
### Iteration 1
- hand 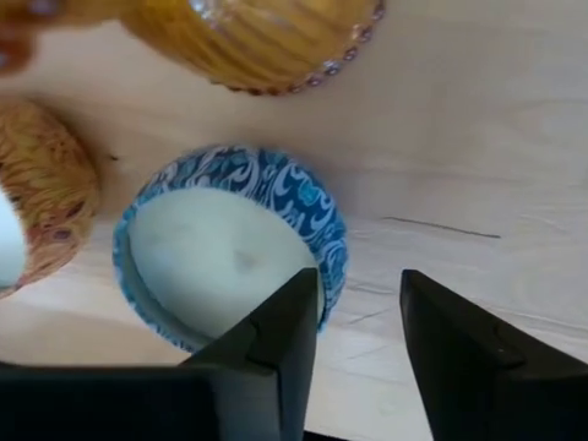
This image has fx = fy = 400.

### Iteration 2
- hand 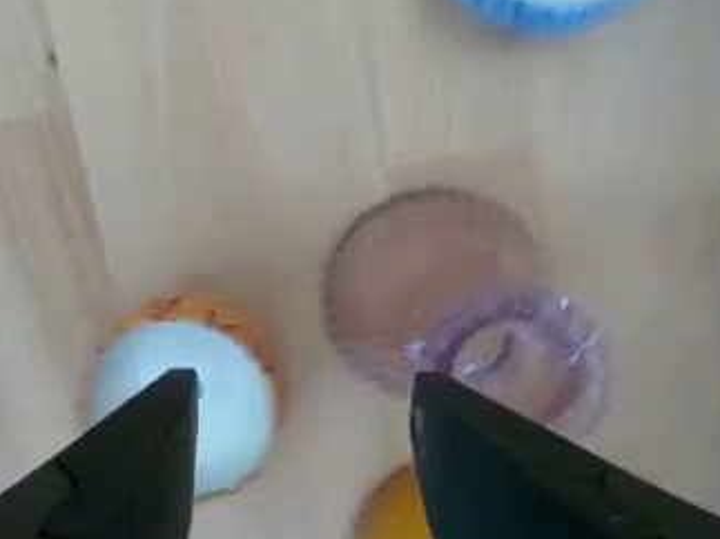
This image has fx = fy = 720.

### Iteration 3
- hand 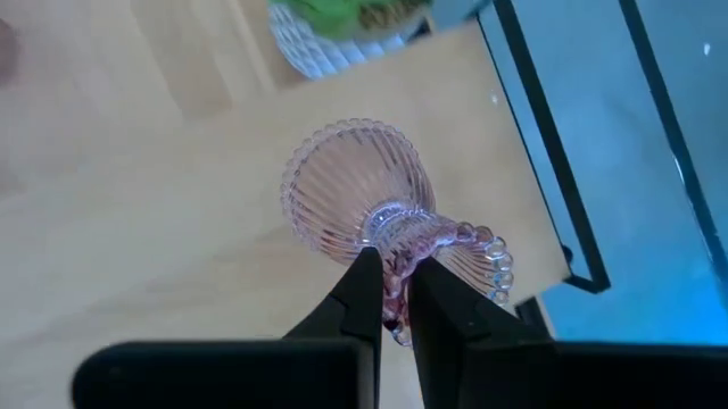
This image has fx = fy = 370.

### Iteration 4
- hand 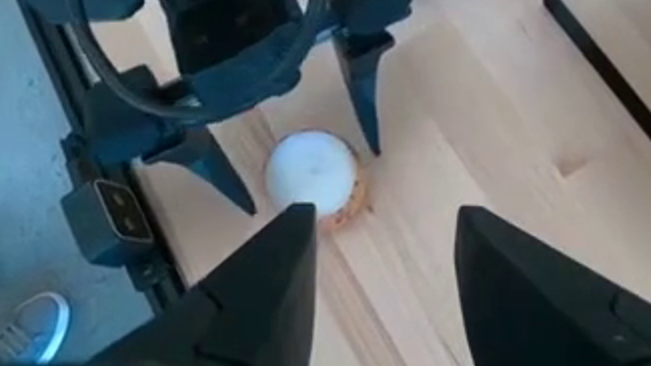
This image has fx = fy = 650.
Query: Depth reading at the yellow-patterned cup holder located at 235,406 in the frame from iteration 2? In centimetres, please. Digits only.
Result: 20.8
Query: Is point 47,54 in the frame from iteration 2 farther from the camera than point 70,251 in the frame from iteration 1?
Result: Yes.
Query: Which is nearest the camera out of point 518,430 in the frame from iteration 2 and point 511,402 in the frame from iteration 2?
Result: point 518,430 in the frame from iteration 2
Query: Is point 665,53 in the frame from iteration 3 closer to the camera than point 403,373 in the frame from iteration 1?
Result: No.
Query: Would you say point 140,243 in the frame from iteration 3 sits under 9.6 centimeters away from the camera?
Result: No.
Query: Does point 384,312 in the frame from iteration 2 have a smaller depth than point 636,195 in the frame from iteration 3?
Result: Yes.
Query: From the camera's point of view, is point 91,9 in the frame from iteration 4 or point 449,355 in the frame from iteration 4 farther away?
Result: point 449,355 in the frame from iteration 4
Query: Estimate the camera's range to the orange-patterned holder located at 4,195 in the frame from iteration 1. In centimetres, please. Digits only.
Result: 11.0
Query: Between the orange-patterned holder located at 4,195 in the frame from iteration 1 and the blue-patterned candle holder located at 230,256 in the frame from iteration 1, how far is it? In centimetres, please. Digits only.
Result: 6.1
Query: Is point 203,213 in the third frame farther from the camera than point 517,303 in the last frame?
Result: Yes.
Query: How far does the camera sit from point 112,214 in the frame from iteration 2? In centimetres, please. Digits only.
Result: 22.9
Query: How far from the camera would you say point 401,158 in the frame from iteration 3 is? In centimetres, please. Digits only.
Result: 16.2
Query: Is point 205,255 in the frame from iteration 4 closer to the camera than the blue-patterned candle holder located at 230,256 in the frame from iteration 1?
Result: No.
